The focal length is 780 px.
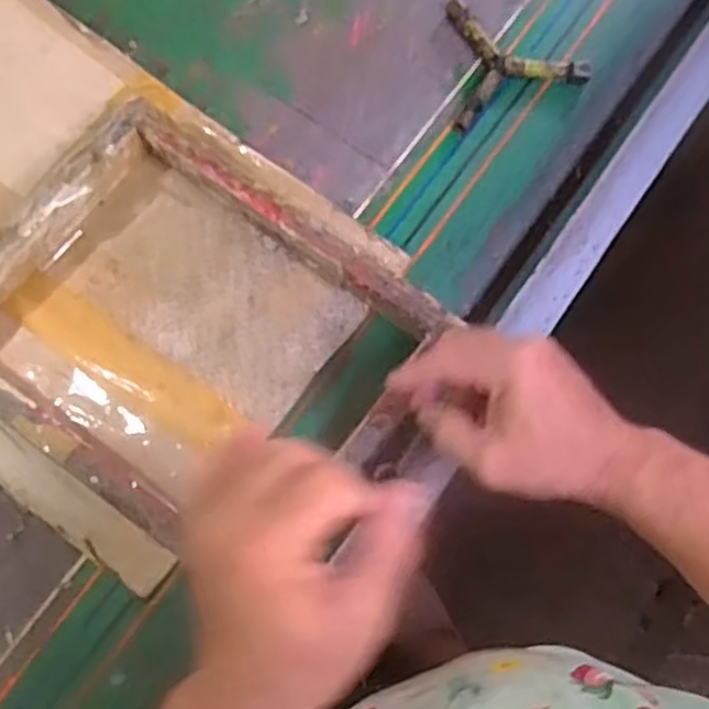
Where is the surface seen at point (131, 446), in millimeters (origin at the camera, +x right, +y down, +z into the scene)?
(-169, 70, 578)

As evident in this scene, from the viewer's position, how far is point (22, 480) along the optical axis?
0.566 metres

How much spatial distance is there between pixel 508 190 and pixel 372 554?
1.423ft

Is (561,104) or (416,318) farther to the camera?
(561,104)

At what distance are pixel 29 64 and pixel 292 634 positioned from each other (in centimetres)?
57.4

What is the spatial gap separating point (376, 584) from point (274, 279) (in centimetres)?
34.3

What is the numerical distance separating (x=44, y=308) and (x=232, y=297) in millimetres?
153

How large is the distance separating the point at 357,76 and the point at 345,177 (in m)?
0.106

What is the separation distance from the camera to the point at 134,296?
62.9 centimetres

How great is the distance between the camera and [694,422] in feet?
5.562

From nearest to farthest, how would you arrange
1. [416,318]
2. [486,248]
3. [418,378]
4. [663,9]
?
[418,378], [416,318], [486,248], [663,9]

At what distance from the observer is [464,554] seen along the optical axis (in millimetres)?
1448

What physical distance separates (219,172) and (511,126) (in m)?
0.267

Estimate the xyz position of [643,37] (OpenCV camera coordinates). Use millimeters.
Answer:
(265, -289, 760)

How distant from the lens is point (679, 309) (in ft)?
5.879

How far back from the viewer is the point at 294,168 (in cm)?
68.7

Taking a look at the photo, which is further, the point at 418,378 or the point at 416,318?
the point at 416,318

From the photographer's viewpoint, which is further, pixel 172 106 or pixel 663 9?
pixel 663 9

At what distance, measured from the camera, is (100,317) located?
62.1cm

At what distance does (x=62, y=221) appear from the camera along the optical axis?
61.4 centimetres

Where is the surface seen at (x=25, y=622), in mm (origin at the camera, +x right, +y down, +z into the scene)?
(-237, 194, 537)

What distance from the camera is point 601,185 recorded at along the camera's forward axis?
2.281ft

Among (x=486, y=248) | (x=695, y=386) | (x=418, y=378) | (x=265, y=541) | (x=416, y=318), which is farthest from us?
(x=695, y=386)
